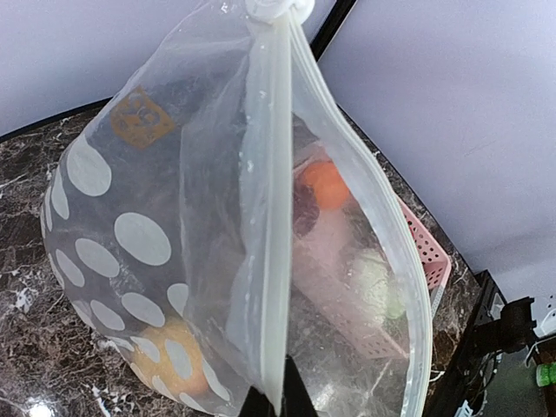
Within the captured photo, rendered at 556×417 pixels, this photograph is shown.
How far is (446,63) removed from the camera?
51.5cm

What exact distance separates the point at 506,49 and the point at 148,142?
2.179 ft

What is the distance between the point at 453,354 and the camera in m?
0.43

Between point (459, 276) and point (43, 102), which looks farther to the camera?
point (459, 276)

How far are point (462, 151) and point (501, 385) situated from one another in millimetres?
540

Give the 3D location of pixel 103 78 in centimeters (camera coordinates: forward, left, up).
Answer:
(40.3, 27.3, 21.4)

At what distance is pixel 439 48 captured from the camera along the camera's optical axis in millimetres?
511

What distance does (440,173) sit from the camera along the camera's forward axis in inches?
24.75

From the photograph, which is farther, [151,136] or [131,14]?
[131,14]

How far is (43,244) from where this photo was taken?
0.28m

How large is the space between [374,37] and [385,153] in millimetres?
295

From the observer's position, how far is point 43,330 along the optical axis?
0.24 m

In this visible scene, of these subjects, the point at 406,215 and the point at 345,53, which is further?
the point at 345,53

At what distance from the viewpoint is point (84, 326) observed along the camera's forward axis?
0.868 ft

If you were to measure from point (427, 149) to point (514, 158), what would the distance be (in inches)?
8.40

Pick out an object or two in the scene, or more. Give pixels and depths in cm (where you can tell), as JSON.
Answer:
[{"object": "zipper", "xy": [274, 216]}, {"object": "bag", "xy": [148, 235], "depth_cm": 13.7}]

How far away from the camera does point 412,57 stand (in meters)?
0.57

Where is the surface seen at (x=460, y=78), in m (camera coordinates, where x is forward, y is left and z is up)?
(0.506, -0.405, 0.280)
